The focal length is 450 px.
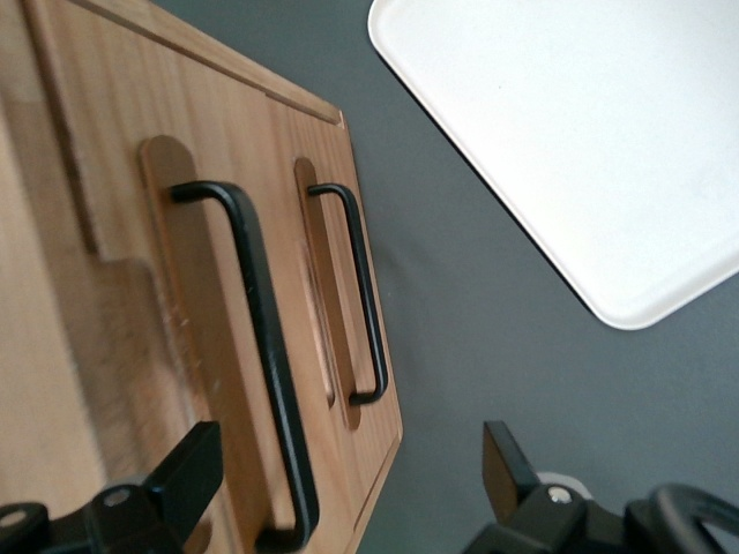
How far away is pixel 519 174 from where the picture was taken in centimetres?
39.9

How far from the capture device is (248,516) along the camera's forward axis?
0.20m

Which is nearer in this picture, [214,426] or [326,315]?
[214,426]

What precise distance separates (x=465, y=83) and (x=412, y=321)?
0.755ft

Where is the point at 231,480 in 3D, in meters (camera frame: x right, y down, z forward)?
(-0.062, 0.088, 0.192)

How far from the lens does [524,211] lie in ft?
1.32

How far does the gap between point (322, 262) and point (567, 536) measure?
258 mm

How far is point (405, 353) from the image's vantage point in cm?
46.4

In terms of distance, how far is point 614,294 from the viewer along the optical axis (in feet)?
1.30

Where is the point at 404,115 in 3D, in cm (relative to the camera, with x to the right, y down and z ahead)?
(2.8, -15.2, 41.7)

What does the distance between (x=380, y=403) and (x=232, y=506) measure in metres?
0.24

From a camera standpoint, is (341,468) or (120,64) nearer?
(120,64)

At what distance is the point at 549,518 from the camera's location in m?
0.09

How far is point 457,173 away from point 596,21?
16.3cm

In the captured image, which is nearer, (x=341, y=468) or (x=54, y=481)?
(x=54, y=481)

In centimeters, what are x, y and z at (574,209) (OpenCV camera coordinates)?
(17.7, -6.0, 39.2)

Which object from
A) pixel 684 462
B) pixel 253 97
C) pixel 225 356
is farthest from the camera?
pixel 684 462

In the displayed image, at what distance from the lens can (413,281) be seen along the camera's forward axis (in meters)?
0.45

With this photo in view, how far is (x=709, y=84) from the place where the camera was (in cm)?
34.8

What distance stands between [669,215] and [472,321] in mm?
191

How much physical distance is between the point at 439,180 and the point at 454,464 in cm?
29.6

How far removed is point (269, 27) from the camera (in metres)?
0.43

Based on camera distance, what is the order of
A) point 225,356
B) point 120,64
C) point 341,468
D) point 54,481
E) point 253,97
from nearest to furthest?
point 54,481 < point 120,64 < point 225,356 < point 253,97 < point 341,468
